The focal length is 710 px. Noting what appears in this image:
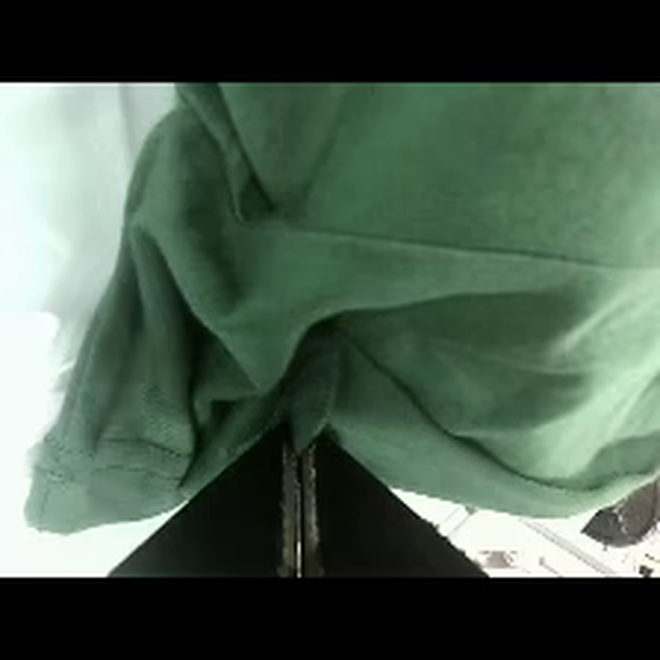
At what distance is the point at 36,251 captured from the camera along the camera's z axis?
129 millimetres

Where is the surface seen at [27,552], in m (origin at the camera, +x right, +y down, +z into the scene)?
(-0.064, 0.048, 0.161)

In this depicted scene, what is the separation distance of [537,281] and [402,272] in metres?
0.022

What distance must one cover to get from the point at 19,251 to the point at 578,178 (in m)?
0.095

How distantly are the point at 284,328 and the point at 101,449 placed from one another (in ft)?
0.180

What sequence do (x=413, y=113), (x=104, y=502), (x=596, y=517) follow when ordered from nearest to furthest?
(x=413, y=113), (x=104, y=502), (x=596, y=517)

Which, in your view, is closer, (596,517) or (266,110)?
(266,110)

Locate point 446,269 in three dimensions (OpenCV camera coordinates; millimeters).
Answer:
(22, -12, 113)

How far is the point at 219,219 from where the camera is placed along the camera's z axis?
0.405ft

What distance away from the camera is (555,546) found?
0.346 meters

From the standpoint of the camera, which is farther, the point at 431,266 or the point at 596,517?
the point at 596,517

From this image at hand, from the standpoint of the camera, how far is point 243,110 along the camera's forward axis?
0.116 metres

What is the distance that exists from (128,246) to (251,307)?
2.9 cm

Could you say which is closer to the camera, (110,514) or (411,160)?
(411,160)

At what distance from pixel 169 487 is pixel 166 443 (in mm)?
12

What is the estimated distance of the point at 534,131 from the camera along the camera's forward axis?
10.0cm

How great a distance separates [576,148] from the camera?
10.1cm

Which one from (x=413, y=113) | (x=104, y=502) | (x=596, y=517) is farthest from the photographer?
(x=596, y=517)

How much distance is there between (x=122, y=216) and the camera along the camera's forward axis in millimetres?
139

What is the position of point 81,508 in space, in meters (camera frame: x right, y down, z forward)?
(-0.050, 0.037, 0.156)

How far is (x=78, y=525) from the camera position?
15.9 cm

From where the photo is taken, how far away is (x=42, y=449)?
0.150m

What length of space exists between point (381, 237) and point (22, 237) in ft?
0.210
